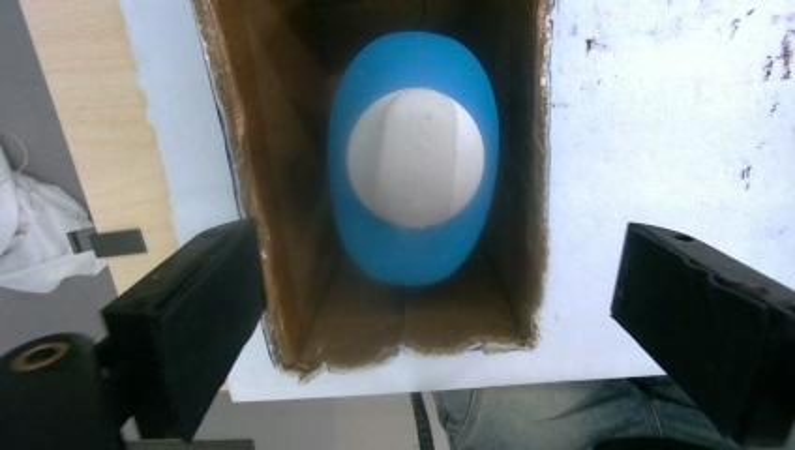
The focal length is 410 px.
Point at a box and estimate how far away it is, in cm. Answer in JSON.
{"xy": [282, 44], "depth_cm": 17.7}
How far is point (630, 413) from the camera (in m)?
0.481
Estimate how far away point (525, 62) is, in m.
0.123
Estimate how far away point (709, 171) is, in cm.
28.1
